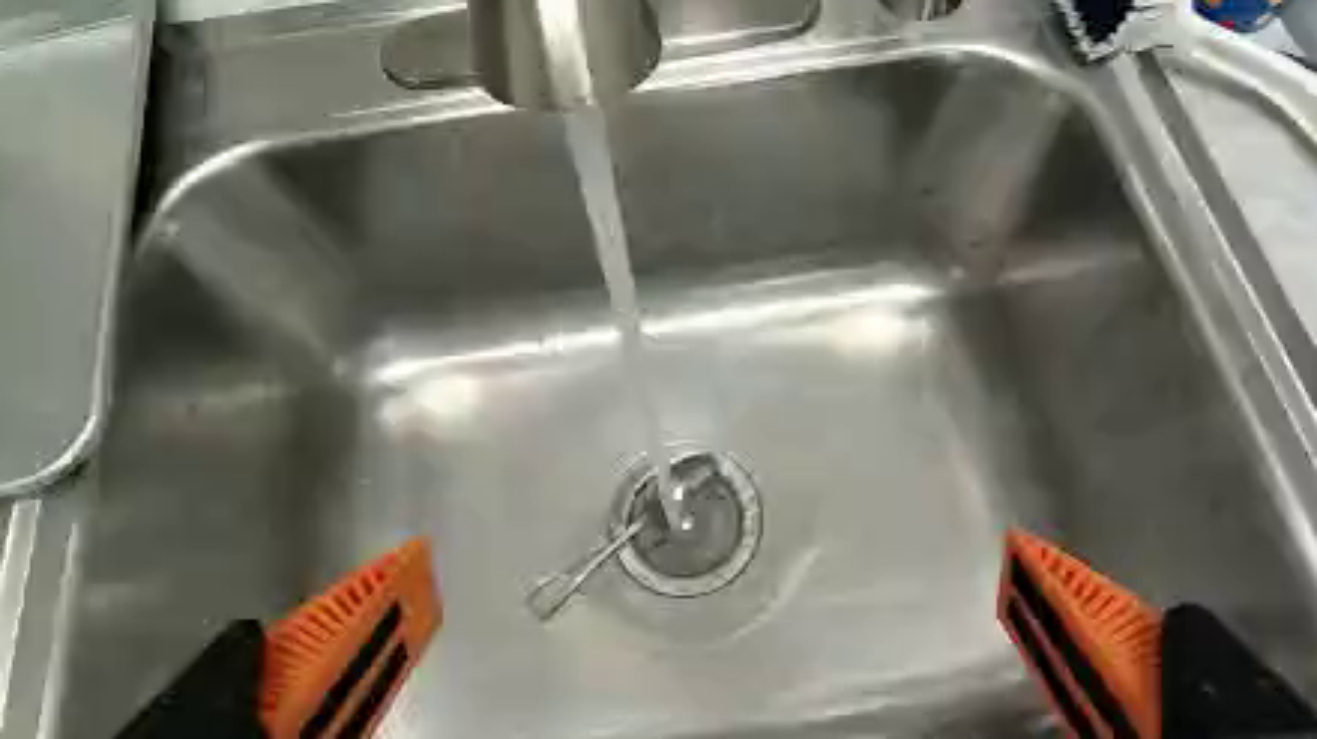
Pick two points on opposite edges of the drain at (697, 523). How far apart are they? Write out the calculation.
Real size ~ 10.0 cm
Edge pixels: (629, 542), (759, 507)
Size in pixels = sqrt((759 - 629)**2 + (542 - 507)**2) = 135 px
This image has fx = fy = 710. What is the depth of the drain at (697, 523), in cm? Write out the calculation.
Distance = focal length * real size / size in pixels = 710 * 10.0 / 135 = 52.6 cm
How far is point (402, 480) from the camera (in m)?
0.529
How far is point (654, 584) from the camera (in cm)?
51.6
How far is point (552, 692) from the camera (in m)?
0.486
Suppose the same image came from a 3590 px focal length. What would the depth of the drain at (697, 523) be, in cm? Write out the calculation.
Distance = focal length * real size / size in pixels = 3590 * 10.0 / 135 = 265.9 cm
